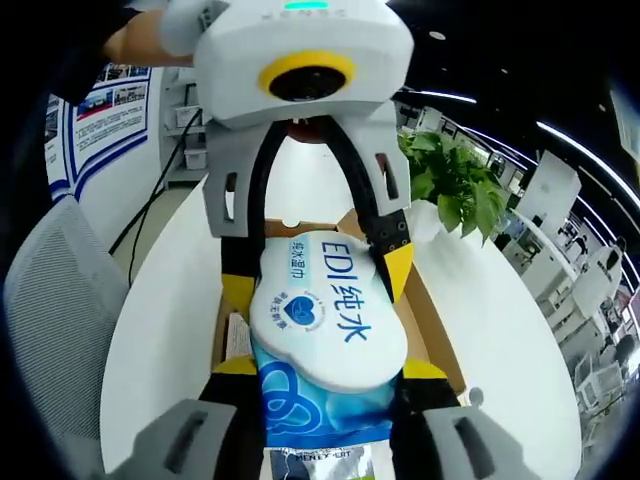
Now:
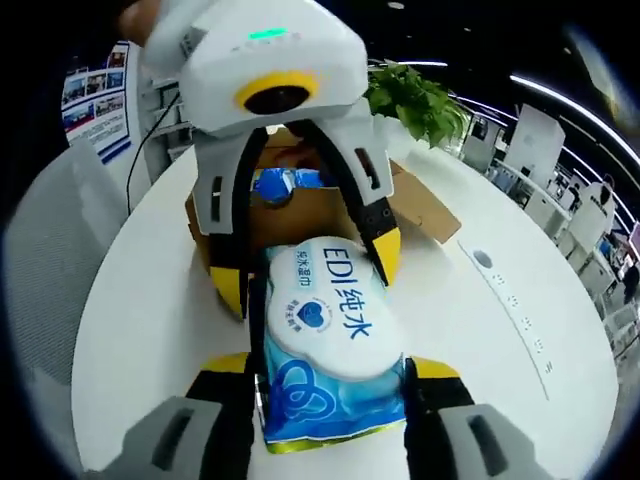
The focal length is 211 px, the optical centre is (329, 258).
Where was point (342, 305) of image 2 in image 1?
moved
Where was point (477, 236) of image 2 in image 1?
[480, 365]
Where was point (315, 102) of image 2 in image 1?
moved
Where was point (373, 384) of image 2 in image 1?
moved
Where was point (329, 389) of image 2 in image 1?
moved
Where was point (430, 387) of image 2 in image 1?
on the gripper
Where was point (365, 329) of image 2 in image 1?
moved
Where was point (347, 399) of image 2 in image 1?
moved
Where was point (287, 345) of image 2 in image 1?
moved
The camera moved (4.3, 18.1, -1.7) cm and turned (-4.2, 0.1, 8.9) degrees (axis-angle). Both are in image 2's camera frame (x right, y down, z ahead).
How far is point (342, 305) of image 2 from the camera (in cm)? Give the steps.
In image 1: it moved, so can't triangulate
Depth ~ 11.6 cm
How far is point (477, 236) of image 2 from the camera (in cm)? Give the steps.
In image 1: (480, 365)
Lens distortion: too large to triangulate
Depth ~ 32.3 cm
